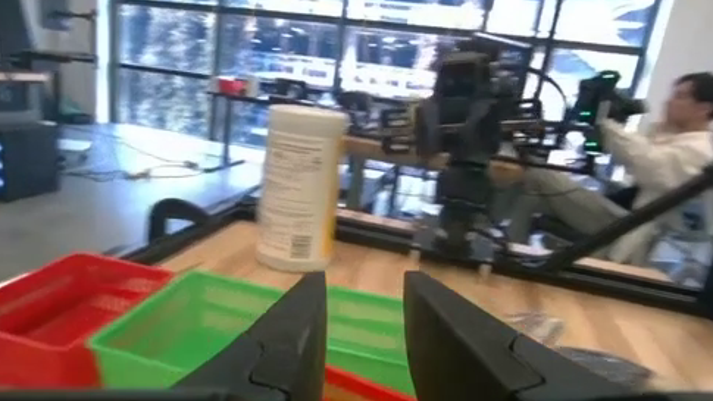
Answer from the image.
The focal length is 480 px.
Tell me how much more distant pixel <138, 63> is than pixel <228, 319>. Reply in plain English. -> The depth of pixel <138, 63> minus the depth of pixel <228, 319> comes out to 13.6 ft.
Identify whichever of pixel <590, 8> and pixel <15, 149> lies farther from the camera. Reply in plain English. -> Between pixel <590, 8> and pixel <15, 149>, the more distant from the lens is pixel <590, 8>.
Report the depth value at pixel <52, 143>. Reply in plain English. -> In camera coordinates, pixel <52, 143> has a depth of 11.0 ft.
Given 6 ft, is pixel <506, 8> nearer the camera than that? Answer yes or no. -> no
